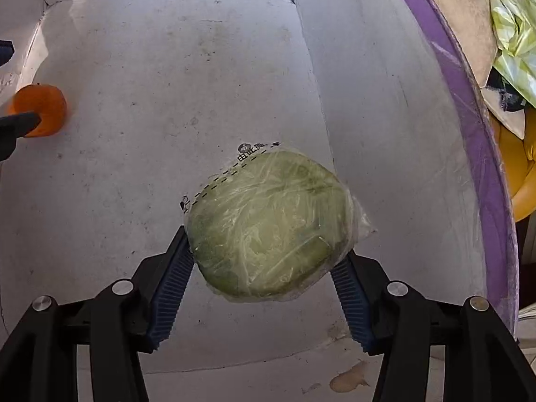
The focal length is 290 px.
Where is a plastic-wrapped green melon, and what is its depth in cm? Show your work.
Position in the image: (270, 223)
Opposite edges: (204, 277), (335, 175)
Span in pixels = √((335 − 204)² + (277 − 175)²) = 166 px
Real span ≈ 6.0 cm
Distance = focal length × real span / span in pixels = 290 × 6.0 / 166 = 10.5 cm
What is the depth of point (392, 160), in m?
0.142
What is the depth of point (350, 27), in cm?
16.8
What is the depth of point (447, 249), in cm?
10.2
